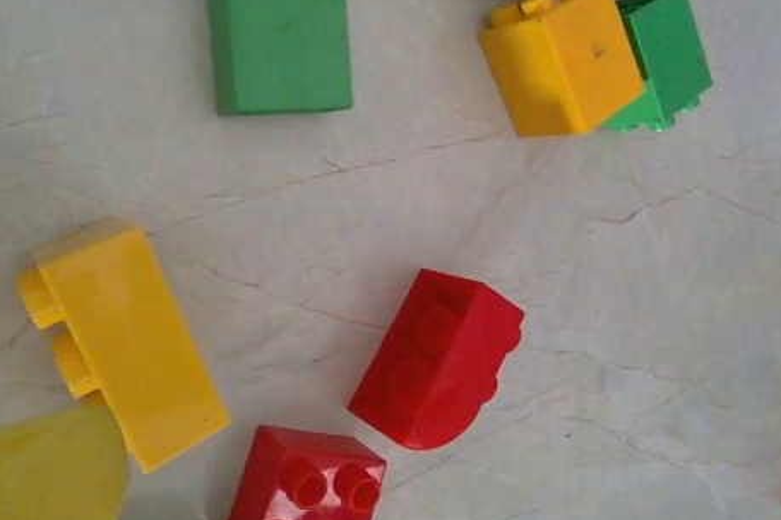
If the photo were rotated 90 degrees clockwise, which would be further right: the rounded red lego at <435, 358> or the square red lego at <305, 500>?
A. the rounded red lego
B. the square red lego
A

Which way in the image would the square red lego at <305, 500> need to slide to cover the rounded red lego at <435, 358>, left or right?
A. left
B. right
B

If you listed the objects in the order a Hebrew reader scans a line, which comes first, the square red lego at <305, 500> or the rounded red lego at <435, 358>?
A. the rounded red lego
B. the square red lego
A

